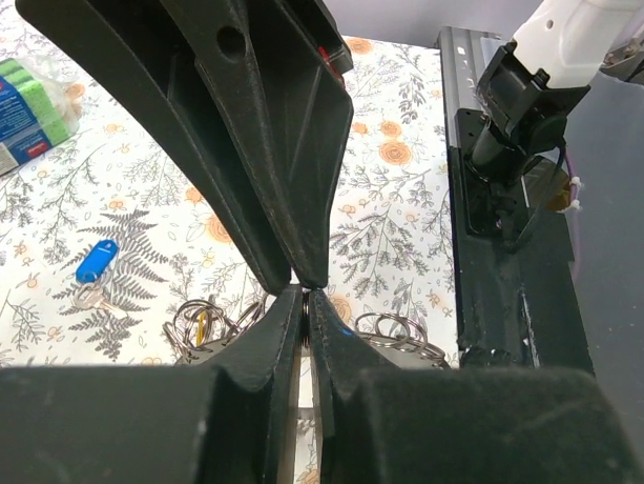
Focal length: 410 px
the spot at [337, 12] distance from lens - 0.637 m.
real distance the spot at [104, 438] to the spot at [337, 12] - 0.713 m.
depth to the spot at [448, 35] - 0.652 m.
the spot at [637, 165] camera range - 0.534 m.
